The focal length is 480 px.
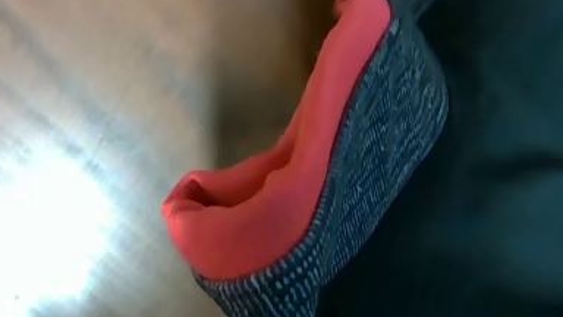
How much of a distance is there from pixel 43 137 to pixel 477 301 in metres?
0.21

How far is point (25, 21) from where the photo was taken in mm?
180

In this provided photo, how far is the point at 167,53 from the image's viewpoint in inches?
7.56

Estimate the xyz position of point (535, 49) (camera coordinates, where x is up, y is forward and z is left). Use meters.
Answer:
(0.051, 0.218, -0.119)

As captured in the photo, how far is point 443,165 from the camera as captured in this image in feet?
0.74

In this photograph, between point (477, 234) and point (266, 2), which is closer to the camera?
point (266, 2)

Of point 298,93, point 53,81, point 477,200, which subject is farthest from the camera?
point 477,200

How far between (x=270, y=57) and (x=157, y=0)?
0.05 m

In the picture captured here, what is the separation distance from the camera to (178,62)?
0.634ft

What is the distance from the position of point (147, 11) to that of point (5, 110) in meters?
0.07

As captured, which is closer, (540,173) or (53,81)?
(53,81)

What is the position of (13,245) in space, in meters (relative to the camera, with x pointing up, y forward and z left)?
(-0.034, 0.188, 0.105)

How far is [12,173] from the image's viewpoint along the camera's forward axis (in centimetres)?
18.5

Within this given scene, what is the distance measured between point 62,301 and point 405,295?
15.4 centimetres

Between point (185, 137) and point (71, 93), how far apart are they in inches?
1.86

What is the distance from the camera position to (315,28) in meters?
0.20

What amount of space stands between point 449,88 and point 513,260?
0.304ft

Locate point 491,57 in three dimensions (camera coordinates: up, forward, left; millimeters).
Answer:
(47, 216, -97)

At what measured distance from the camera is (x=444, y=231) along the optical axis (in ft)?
0.76

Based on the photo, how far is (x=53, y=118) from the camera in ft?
0.61

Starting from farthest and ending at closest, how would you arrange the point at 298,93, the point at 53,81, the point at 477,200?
the point at 477,200, the point at 298,93, the point at 53,81

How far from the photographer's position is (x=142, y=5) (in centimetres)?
18.8
